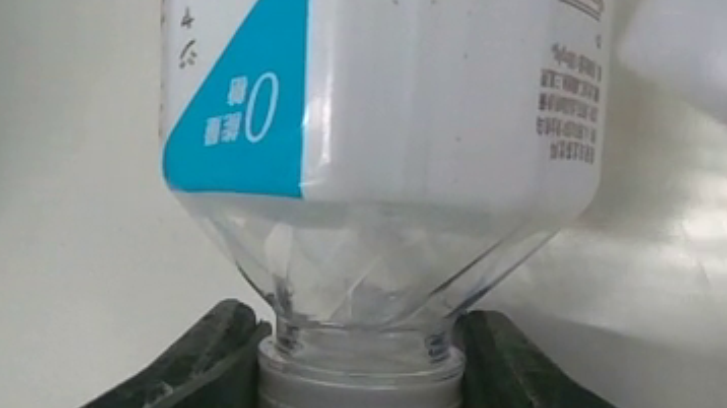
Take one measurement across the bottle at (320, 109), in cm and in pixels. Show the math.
Actual size ≈ 5.6 cm
Edge pixels: (162, 102), (603, 123)
Apparent size = sqrt((603 - 162)^2 + (123 - 102)^2) = 441 px
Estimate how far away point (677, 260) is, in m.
0.133
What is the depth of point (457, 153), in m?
0.101
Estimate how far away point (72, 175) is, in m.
0.203
